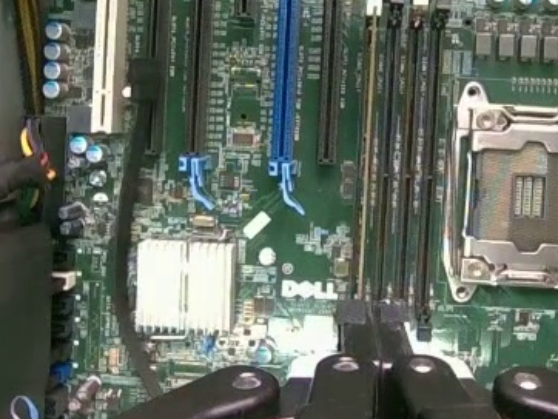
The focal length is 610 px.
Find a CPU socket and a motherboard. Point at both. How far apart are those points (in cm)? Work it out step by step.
CPU socket: at (527, 188), depth ≈ 28.5 cm
Motherboard: at (418, 85), depth ≈ 28.6 cm
Offset across the image ≈ 7.1 cm
Depth offset = 28.6 − 28.5 = 0.1 cm
Total distance = √(offset across the image² + depth offset²) = √(7.1² + 0.1²) = 7.1 cm
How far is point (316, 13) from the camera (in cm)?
28.8
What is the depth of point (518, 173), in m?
0.285
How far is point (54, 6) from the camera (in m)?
0.290
